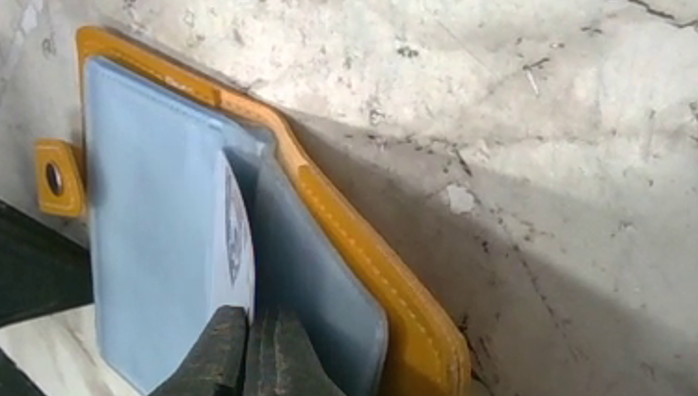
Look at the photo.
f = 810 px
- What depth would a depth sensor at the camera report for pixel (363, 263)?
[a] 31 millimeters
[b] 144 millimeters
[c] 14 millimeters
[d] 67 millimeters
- b
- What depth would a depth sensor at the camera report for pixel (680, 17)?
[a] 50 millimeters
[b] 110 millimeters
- b
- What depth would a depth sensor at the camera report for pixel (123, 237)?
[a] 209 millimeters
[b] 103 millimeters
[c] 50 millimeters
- a
